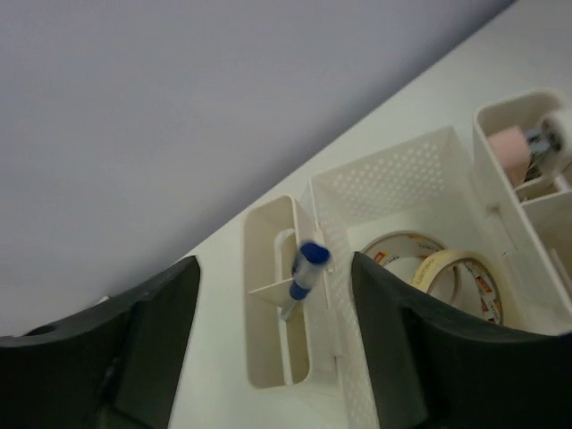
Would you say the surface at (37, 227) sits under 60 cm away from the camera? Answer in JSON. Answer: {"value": true}
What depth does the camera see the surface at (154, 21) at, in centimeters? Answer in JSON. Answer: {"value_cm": 30.0}
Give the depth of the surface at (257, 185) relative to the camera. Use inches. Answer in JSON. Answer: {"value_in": 18.7}
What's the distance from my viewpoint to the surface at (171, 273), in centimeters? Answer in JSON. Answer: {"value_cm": 11.9}
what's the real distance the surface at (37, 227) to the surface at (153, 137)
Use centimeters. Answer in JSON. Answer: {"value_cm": 16.3}
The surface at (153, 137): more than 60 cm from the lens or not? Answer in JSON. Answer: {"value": false}
